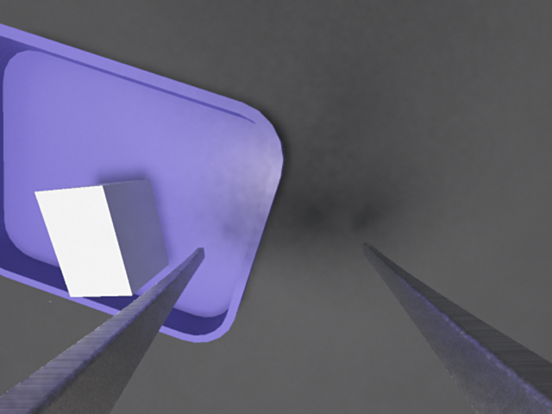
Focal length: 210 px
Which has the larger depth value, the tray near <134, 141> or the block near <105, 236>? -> I'd go with the tray.
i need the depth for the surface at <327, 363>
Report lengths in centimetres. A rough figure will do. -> 19 cm, roughly.
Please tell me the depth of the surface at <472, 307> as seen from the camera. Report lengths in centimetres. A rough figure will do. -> Approximately 16 cm.
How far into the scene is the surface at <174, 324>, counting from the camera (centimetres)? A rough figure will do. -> It's 17 cm away.
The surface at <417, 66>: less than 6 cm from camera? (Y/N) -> N
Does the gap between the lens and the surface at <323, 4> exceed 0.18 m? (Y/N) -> N
